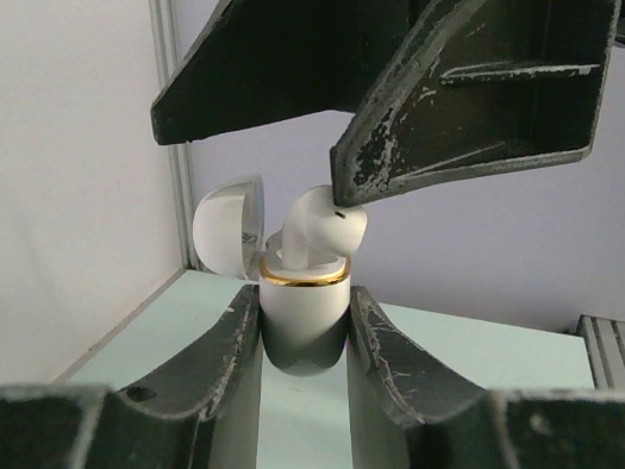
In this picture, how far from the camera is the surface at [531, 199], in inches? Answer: 31.1 inches
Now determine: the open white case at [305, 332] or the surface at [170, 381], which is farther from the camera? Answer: The open white case at [305, 332]
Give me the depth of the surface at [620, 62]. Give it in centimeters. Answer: 68.2 centimeters
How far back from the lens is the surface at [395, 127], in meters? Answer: 0.111 meters
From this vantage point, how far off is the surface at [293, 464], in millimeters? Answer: 591 millimeters
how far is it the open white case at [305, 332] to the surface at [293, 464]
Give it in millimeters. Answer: 532 millimeters
